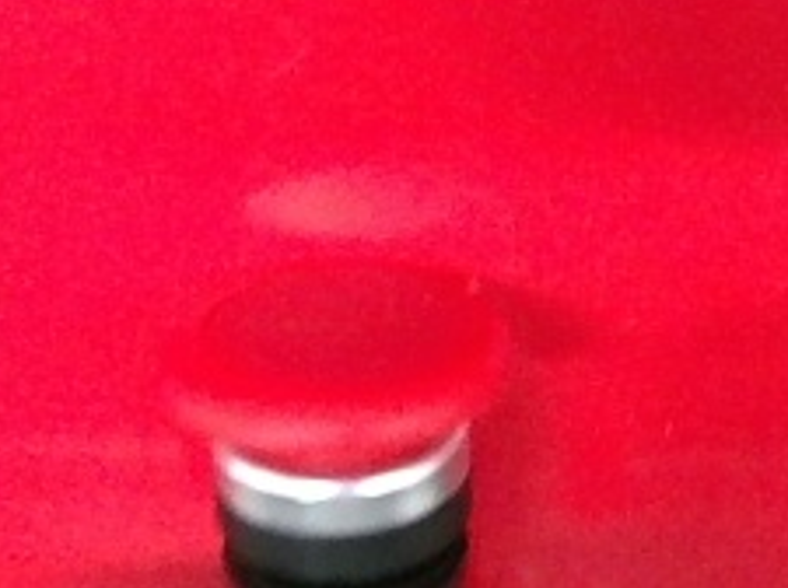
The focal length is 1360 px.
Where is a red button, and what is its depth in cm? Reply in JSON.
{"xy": [327, 365], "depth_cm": 14.3}
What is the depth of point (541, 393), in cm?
17.3
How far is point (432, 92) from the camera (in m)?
0.158
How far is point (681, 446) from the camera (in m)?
0.175
